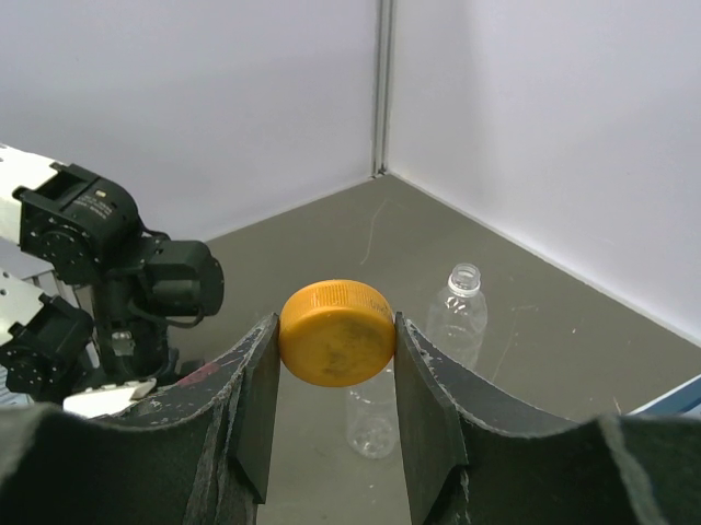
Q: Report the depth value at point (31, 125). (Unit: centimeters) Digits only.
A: 63.5
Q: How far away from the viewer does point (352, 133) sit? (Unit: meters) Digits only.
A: 1.012
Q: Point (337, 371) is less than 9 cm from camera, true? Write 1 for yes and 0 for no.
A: 0
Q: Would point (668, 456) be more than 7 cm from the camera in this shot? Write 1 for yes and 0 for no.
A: 0
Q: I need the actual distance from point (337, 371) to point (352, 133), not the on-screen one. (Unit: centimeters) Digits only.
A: 93.5
